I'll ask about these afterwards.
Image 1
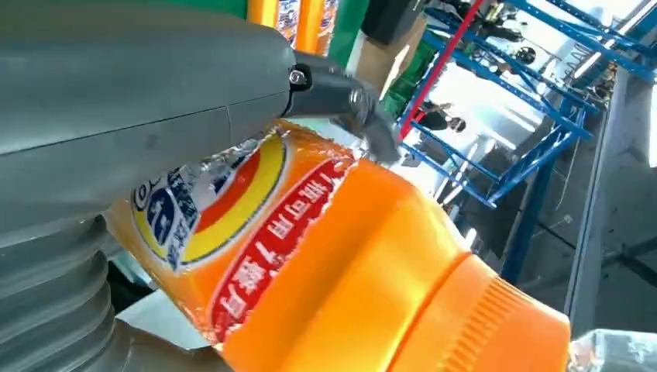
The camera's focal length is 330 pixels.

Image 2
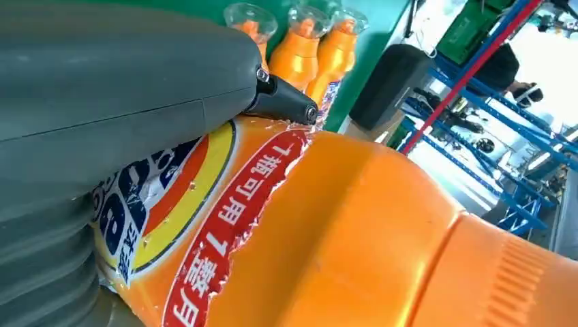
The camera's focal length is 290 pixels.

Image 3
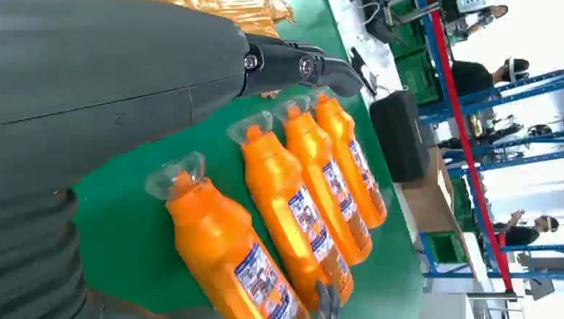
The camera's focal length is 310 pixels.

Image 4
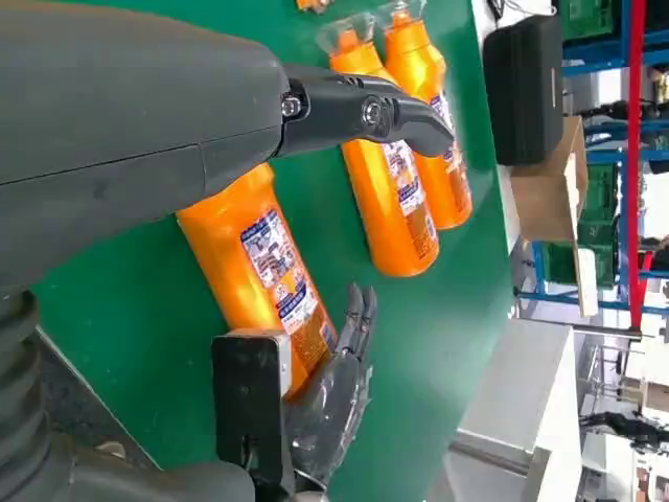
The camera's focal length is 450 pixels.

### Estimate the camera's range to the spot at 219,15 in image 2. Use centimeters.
Looks like 34.6 cm.

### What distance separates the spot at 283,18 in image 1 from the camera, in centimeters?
47.4 cm, roughly.

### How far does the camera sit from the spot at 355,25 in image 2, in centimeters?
Looks like 50.7 cm.

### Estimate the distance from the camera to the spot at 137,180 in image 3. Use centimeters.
Roughly 29.3 cm from the viewpoint.

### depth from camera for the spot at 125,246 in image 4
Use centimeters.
Roughly 31.7 cm.

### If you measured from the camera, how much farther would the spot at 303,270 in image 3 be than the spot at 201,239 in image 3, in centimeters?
10.5 cm, approximately.

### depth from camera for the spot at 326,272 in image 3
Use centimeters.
About 40.3 cm from the camera.

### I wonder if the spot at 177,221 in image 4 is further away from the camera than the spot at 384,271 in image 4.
No

